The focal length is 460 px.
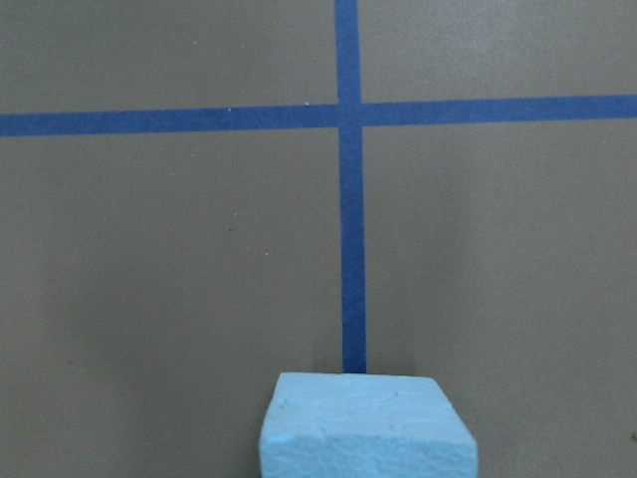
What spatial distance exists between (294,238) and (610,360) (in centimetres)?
14.0

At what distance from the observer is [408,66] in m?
0.196

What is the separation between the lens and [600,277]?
0.190 m

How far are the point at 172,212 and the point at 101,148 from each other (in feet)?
0.140

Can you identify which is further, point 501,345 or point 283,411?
point 501,345

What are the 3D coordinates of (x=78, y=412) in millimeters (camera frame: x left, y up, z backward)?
(103, -75, -196)

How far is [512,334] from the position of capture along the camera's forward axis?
0.190 m

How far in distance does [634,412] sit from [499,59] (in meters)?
0.157

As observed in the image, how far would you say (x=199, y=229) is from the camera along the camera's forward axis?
0.197 metres

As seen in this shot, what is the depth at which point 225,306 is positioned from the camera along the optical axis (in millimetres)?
195

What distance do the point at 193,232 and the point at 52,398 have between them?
94mm

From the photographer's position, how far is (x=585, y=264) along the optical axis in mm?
190

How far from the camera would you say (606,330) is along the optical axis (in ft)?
0.619

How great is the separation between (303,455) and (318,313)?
0.248 feet

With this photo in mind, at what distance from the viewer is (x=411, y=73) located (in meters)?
0.196

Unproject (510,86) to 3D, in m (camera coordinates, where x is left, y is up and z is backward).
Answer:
(-0.081, 0.064, -0.194)

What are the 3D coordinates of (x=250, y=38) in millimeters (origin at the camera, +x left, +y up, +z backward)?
(30, 87, -200)

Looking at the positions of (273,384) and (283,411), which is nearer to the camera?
(283,411)

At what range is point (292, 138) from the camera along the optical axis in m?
0.197

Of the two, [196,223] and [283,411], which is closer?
[283,411]

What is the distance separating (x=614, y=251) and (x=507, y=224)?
0.149 ft
